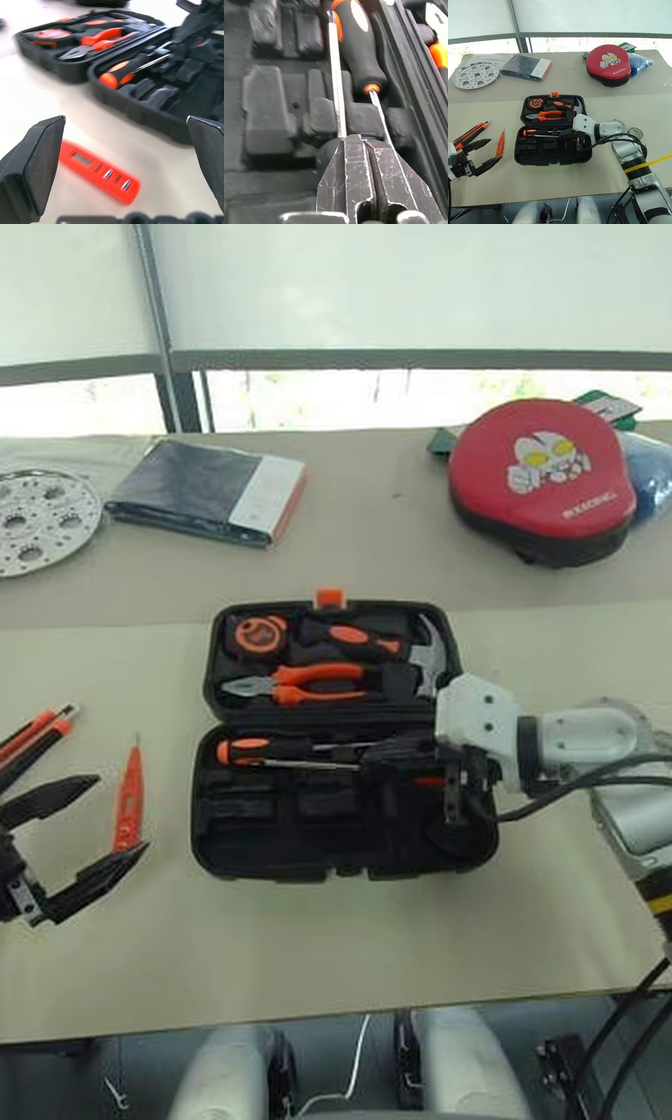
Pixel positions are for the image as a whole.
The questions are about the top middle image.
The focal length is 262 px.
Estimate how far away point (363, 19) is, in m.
0.176
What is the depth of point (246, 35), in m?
0.169
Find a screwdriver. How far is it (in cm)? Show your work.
Location: (356, 32)
Endpoints: (351, 75), (379, 67)
Span in pixels = sqrt((379 - 351)^2 + (75 - 67)^2) = 29 px
True span ≈ 1.8 cm
Depth = focal length * true span / span in pixels = 262 * 1.8 / 29 = 16.3 cm
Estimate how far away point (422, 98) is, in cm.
14.3
